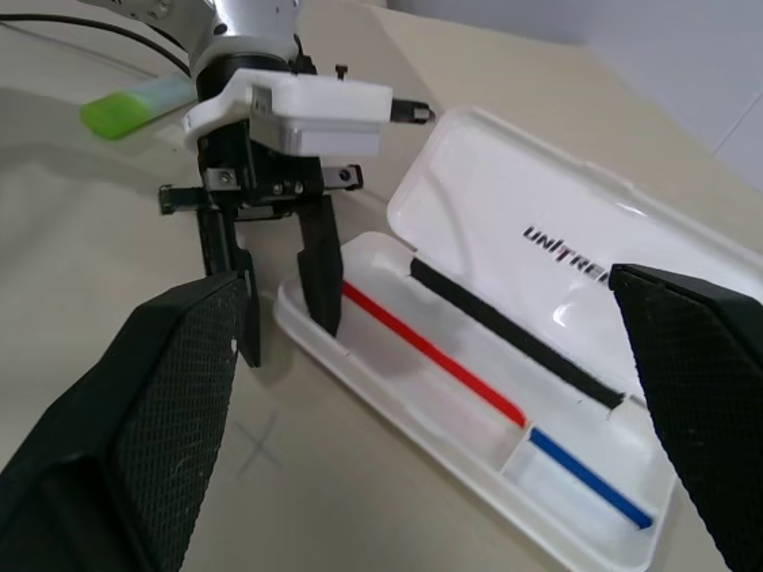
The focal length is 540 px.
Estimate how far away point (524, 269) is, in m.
0.30
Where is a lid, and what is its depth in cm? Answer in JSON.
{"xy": [524, 223], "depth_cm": 30.3}
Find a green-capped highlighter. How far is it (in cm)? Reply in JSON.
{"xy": [115, 115], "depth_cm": 33.4}
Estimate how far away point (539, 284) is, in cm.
29.7
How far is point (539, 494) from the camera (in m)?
0.23
